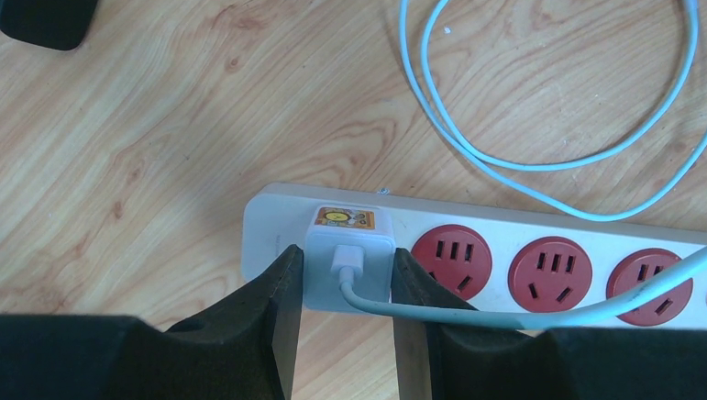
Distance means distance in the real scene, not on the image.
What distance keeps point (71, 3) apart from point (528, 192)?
8.89 inches

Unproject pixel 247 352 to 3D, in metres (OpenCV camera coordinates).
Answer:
(-0.017, 0.025, 0.064)

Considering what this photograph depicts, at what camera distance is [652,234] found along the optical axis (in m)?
0.18

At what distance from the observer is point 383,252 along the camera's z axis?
0.447 feet

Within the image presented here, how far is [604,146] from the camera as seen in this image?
0.633ft

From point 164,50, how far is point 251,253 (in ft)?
0.34

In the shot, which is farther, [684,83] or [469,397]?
[684,83]

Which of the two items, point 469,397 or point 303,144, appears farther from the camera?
point 303,144

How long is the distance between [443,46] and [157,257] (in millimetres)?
179

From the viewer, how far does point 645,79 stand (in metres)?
0.19

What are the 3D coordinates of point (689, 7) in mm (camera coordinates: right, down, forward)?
(151, -86, 178)

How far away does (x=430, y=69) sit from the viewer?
187mm

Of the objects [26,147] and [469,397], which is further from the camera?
[26,147]

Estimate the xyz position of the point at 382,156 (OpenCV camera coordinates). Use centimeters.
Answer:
(1.4, -2.1, 19.6)

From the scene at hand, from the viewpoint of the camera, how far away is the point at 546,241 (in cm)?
17.1

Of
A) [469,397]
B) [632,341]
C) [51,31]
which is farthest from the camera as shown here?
[51,31]

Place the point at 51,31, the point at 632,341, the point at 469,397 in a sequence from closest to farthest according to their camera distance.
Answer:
the point at 632,341 < the point at 469,397 < the point at 51,31

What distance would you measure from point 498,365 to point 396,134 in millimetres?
156

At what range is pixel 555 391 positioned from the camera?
0.04 m

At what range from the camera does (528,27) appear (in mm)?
183

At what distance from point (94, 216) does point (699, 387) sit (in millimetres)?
237

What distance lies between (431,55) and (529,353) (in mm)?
168

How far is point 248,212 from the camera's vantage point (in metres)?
0.17
